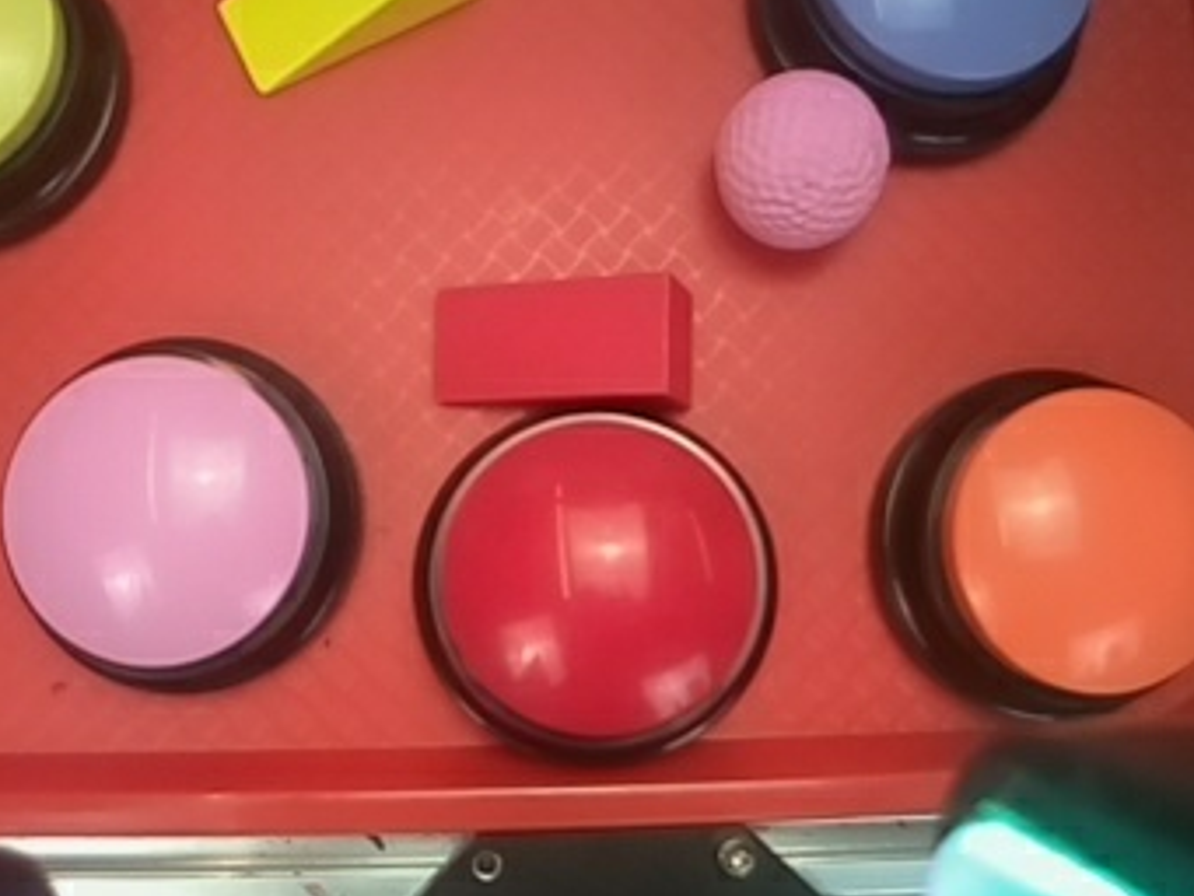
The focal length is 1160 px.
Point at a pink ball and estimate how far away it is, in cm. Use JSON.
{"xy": [807, 138], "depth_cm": 26.9}
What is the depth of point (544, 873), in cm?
27.4
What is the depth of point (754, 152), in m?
0.27
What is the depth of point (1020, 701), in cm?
27.8
